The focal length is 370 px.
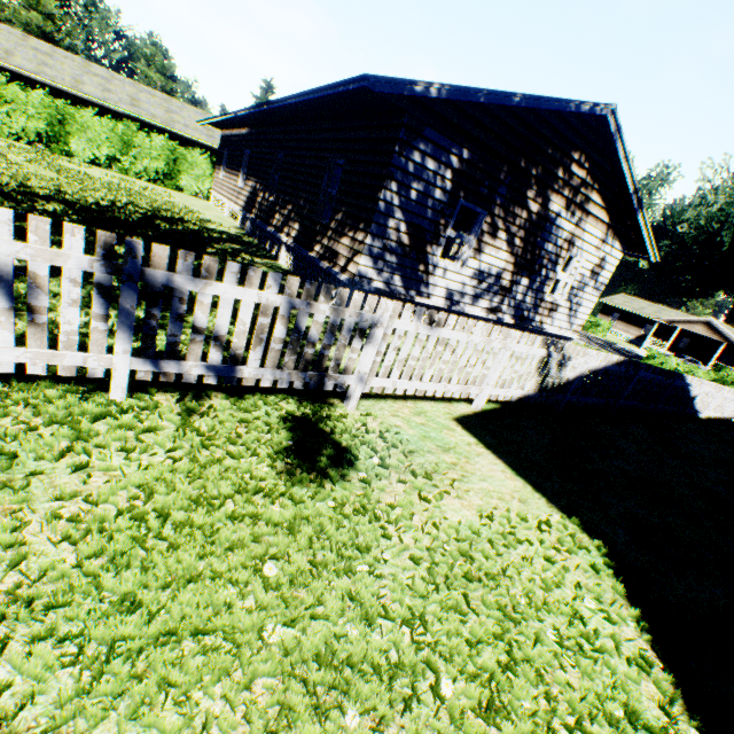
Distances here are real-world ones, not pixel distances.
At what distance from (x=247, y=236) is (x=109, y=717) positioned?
1597 cm

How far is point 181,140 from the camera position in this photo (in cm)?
2536

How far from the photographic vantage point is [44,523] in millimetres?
2129

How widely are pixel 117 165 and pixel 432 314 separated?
26.1 meters

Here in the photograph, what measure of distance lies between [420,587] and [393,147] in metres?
7.76

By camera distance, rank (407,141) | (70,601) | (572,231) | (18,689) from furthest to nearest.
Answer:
1. (572,231)
2. (407,141)
3. (70,601)
4. (18,689)

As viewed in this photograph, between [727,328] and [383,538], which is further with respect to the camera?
[727,328]

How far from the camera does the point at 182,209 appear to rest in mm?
16281

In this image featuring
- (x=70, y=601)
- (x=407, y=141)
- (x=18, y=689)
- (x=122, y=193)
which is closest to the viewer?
(x=18, y=689)

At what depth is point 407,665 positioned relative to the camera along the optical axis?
6.66 ft

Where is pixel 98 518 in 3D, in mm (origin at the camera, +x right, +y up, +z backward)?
(-1613, -911, -2201)

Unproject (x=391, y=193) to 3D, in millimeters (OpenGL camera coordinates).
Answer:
(524, 3695, -7805)

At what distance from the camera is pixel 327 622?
215 centimetres

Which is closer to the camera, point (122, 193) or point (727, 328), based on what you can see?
point (122, 193)

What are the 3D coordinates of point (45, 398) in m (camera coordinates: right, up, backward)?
(-2.60, -0.25, -2.97)

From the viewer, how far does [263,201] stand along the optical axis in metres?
14.4

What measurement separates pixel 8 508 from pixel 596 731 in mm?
3597

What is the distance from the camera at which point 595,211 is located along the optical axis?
11.3m

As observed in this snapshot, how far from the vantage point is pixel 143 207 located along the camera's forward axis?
13.5 meters

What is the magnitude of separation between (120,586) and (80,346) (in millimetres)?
3017

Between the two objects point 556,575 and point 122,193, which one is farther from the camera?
point 122,193

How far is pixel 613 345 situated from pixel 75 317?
5006 centimetres

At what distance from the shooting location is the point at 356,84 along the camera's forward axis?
6.42 metres
